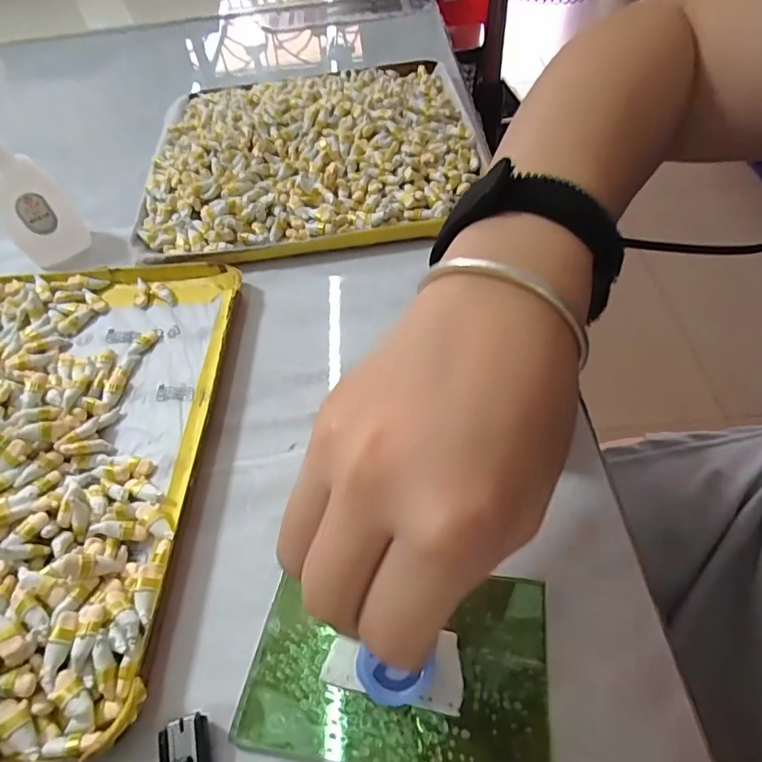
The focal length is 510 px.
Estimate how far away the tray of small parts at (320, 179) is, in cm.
38.4
